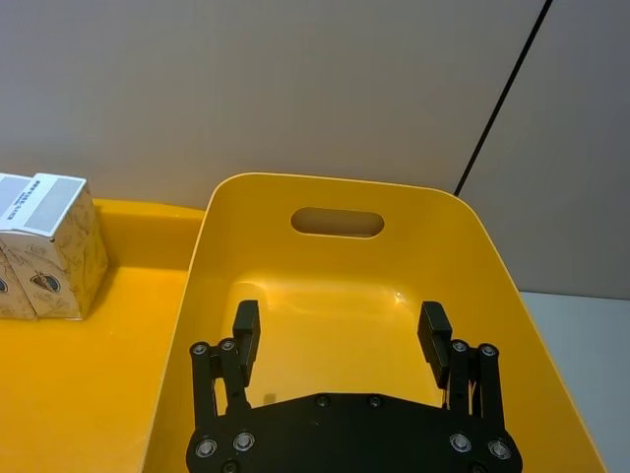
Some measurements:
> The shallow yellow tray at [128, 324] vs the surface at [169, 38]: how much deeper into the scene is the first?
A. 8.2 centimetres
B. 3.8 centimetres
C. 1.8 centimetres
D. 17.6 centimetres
A.
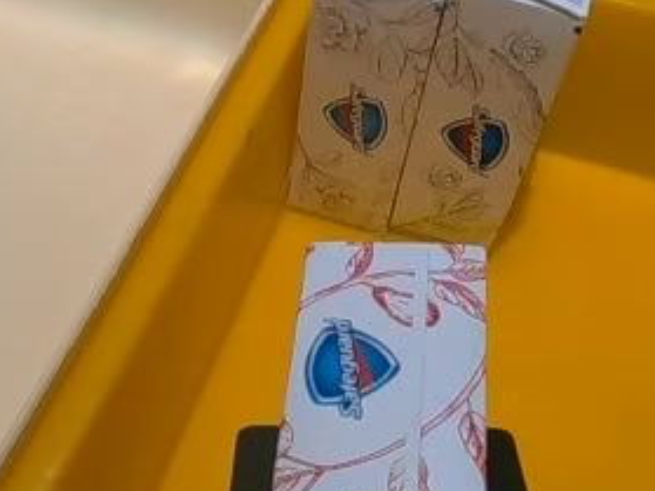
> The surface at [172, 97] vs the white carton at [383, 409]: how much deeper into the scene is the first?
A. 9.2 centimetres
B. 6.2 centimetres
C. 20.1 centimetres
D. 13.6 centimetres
C.
